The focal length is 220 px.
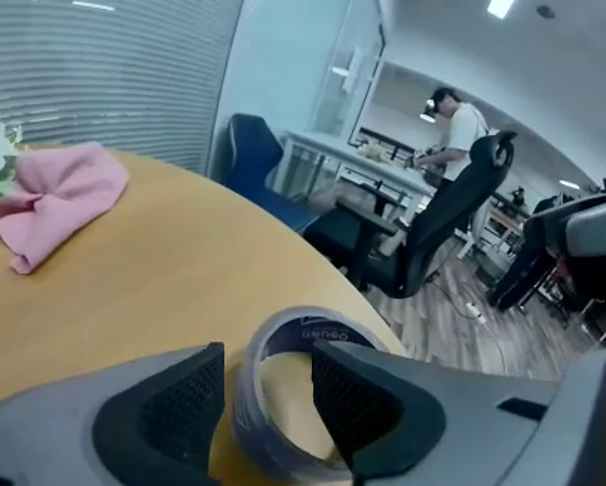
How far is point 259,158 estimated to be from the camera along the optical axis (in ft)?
3.518

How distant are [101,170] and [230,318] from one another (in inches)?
9.57

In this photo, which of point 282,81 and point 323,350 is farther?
point 282,81

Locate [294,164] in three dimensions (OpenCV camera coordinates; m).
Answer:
(-0.054, -0.636, 1.758)

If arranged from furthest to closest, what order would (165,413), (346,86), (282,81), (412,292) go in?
(346,86) > (282,81) > (412,292) > (165,413)

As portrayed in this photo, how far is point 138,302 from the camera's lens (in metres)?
0.133

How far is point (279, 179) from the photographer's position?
5.215 feet

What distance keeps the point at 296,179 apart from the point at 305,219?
1.000 metres

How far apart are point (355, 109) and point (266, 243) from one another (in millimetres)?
3197

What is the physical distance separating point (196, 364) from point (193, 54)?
919mm

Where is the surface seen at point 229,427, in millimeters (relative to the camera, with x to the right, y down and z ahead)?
(-37, 105, 103)

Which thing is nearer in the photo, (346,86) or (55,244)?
(55,244)

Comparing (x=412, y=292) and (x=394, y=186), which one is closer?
(x=412, y=292)

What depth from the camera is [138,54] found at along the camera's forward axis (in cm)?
41.2

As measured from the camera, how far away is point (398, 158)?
11.536 feet

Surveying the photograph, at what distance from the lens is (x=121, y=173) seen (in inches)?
8.87

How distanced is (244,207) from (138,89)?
0.597 m

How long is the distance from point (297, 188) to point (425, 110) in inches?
111.34

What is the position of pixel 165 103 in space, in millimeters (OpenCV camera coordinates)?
(-449, -480, 589)

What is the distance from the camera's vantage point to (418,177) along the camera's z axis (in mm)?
1557

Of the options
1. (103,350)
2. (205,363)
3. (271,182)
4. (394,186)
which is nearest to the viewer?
(205,363)

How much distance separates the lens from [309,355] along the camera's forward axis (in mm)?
156

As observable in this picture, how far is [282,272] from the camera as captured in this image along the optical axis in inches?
8.85
